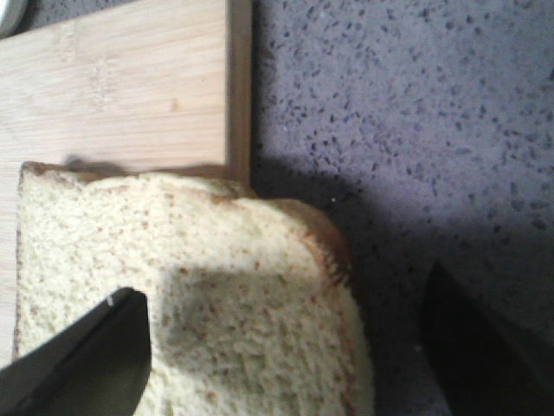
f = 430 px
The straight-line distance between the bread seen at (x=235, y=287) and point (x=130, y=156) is 7.5 centimeters.
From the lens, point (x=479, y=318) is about 9.0 centimeters away.
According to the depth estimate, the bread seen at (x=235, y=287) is 12.2 centimeters from the camera.
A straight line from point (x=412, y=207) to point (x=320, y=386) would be 5.9 centimeters long.
